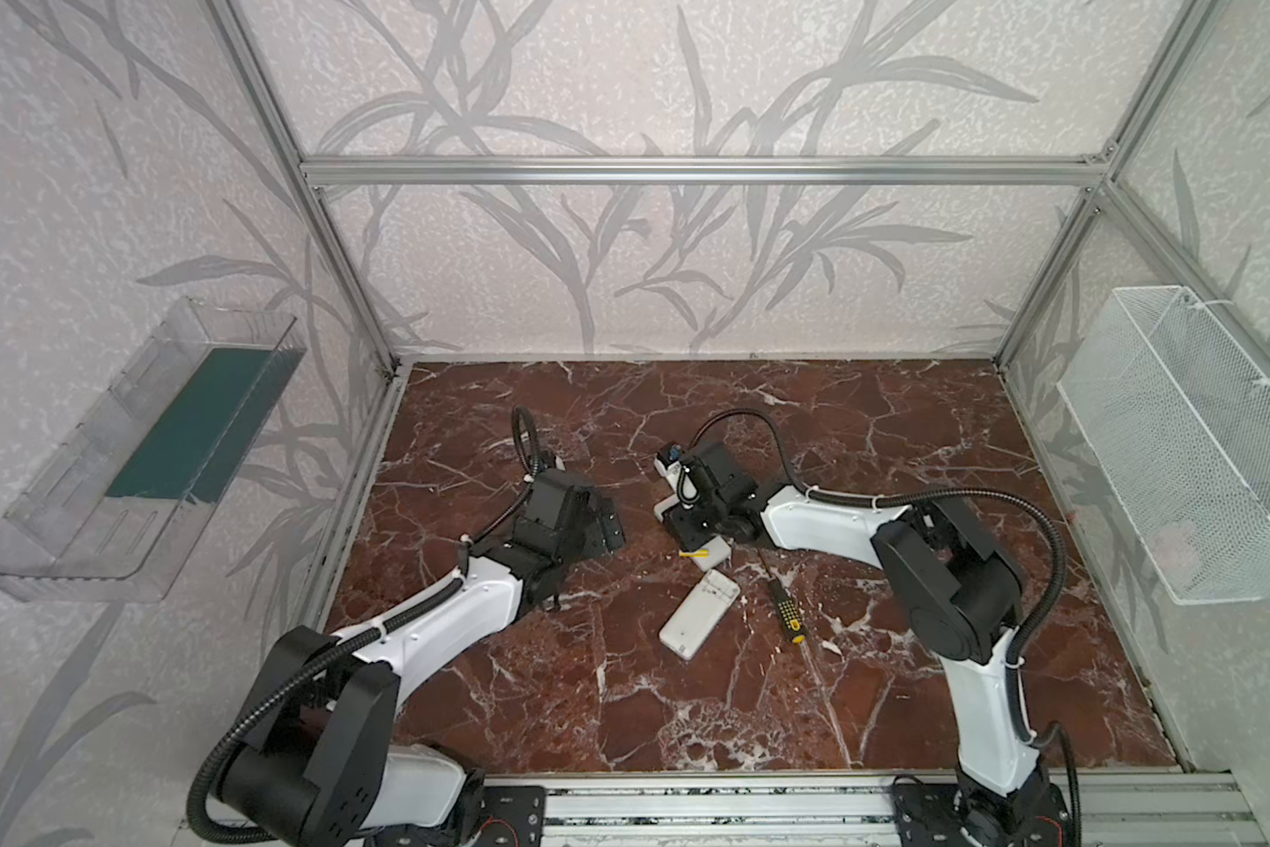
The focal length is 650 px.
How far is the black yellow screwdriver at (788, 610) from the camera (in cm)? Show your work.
Opposite edges: (774, 577), (803, 643)
True span ≈ 9.9 cm
Apparent span = √((803 - 774)² + (643 - 577)²) = 72 px
Distance = focal length × true span / apparent span = 650 × 9.9 / 72 = 89.4 cm
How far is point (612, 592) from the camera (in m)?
0.947
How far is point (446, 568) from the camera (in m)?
0.975
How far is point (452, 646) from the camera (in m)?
0.548
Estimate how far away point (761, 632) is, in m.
0.908
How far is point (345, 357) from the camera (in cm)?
115.8
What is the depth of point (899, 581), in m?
0.560
